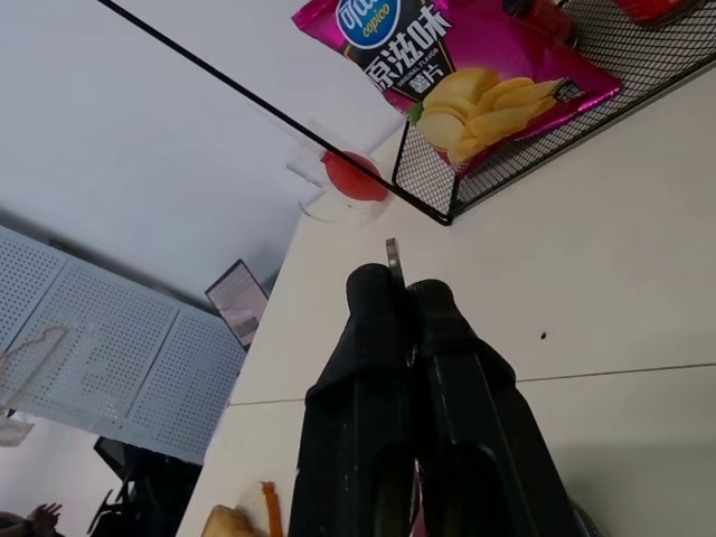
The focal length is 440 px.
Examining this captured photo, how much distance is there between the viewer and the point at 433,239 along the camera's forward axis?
0.40m

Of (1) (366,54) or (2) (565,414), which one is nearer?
(2) (565,414)

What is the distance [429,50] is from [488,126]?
0.07 m

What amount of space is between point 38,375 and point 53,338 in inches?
4.61

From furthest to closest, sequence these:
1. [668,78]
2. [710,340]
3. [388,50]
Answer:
[388,50], [668,78], [710,340]

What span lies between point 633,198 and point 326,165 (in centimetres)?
35.2

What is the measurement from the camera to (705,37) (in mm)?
245

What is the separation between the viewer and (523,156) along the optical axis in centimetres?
33.7

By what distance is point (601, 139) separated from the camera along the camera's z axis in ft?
0.92

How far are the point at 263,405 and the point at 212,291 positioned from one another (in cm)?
76.3

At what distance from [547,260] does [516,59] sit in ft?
0.42

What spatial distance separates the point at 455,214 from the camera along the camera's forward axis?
38.7 centimetres

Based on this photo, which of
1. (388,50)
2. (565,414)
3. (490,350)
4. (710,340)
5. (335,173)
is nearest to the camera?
(490,350)

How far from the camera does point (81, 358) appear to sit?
1.42 metres

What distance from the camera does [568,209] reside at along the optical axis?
0.28 m

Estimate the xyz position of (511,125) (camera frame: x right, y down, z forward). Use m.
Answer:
(0.115, -0.104, 0.315)

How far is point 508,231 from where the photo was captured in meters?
0.32

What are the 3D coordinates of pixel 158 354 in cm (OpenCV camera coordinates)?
(-67.7, 29.4, 152.9)

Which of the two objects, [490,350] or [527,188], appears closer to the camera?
[490,350]

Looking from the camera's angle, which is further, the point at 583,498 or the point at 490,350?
the point at 583,498

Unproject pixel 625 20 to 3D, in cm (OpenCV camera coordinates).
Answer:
(19.5, -17.8, 30.9)

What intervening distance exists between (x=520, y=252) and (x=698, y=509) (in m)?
0.17

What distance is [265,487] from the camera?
44.2cm
